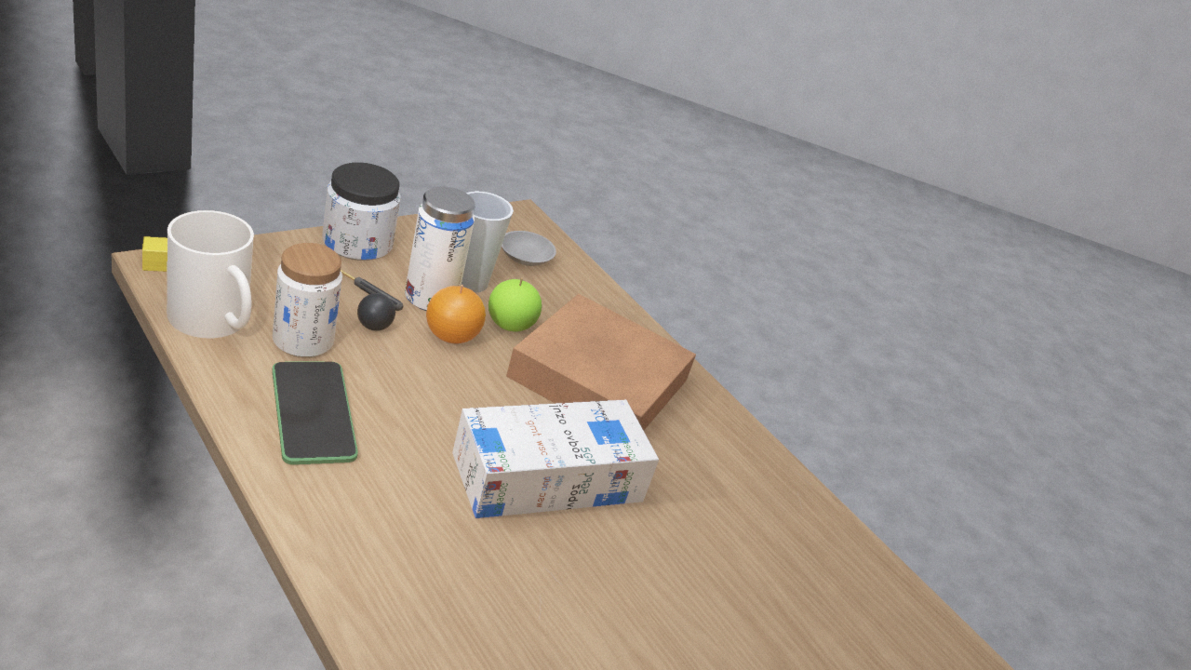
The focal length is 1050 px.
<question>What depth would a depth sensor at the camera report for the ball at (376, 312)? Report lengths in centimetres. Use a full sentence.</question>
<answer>The camera is separated from the ball at (376, 312) by 117 centimetres.</answer>
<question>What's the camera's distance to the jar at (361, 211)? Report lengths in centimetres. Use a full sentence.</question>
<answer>The distance from the camera to the jar at (361, 211) is 125 centimetres.</answer>
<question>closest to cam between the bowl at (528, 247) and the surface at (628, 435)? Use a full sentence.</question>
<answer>Checking the bowl at (528, 247) against the surface at (628, 435), the one with less depth is the surface at (628, 435).</answer>
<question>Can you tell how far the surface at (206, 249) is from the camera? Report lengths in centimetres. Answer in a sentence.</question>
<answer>The camera's distance to the surface at (206, 249) comes out to 114 centimetres.</answer>
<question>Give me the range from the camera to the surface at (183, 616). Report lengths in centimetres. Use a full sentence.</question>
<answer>The range from the camera to the surface at (183, 616) is 163 centimetres.</answer>
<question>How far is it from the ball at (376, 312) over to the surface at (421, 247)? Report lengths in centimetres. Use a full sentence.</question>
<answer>Measured in 3D, the distance from the ball at (376, 312) to the surface at (421, 247) is 9 centimetres.</answer>
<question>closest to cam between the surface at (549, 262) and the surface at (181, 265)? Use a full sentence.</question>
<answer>Checking the surface at (549, 262) against the surface at (181, 265), the one with less depth is the surface at (181, 265).</answer>
